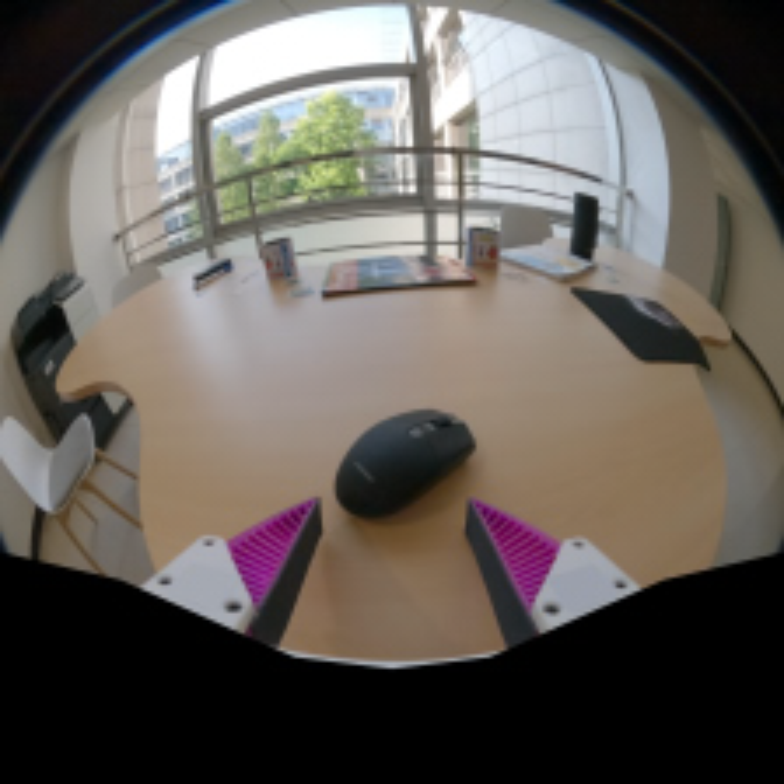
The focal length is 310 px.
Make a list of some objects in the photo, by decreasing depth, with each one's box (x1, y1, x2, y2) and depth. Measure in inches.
1. white chair: [500, 203, 553, 248], 50.7 in
2. black speaker: [570, 192, 598, 259], 24.6 in
3. small cardboard box: [262, 238, 298, 280], 22.6 in
4. small cardboard box: [466, 228, 500, 266], 21.3 in
5. black computer mouse: [336, 410, 476, 518], 7.6 in

